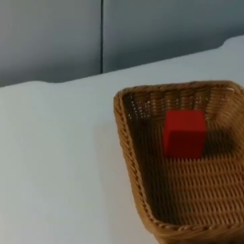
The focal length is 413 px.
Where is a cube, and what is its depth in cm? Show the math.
Pixel: (184, 134)
Edges: (184, 110), (184, 158)
Span in the image = 158 − 110 = 48 px
Physical span ≈ 7.0 cm
Depth = focal length × physical span / span in the image = 413 × 7.0 / 48 = 60.2 cm
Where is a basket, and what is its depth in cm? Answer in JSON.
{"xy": [139, 173], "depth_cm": 51.8}
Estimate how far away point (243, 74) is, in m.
0.794
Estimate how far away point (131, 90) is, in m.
0.641
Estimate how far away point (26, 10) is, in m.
0.753
